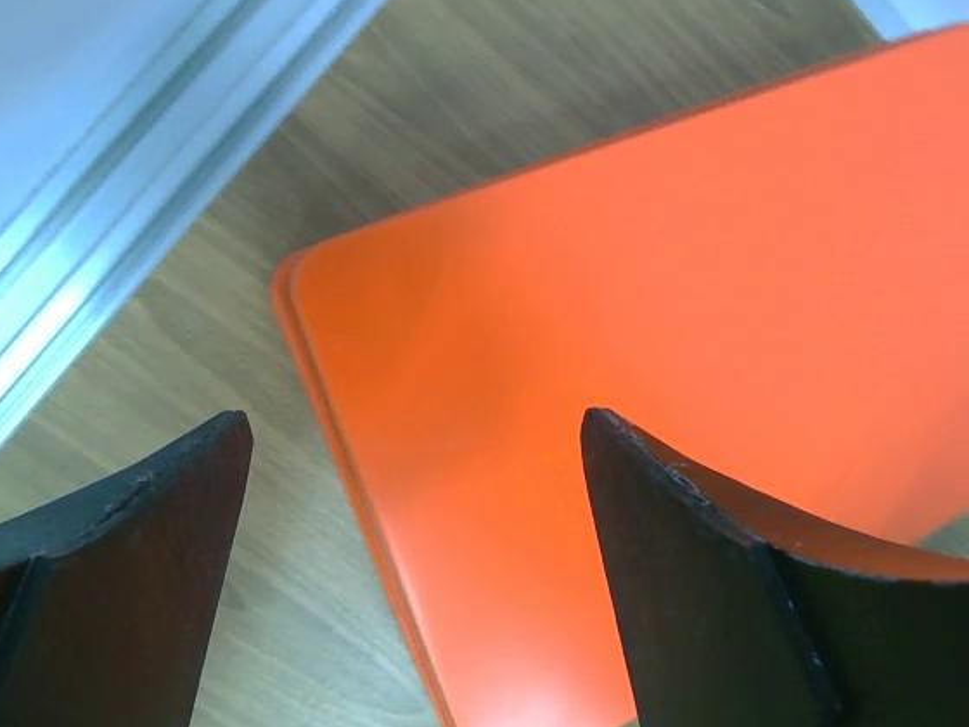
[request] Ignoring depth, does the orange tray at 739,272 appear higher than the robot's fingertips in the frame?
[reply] Yes.
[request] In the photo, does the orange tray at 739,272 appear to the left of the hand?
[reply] No
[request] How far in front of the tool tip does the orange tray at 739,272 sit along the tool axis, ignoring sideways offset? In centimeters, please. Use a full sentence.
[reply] The forward offset of the orange tray at 739,272 from the gripper's fingertips along the gripper's pointing direction is 9.6 cm.
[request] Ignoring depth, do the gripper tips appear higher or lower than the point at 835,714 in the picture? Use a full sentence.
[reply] The gripper tips are higher in the picture.
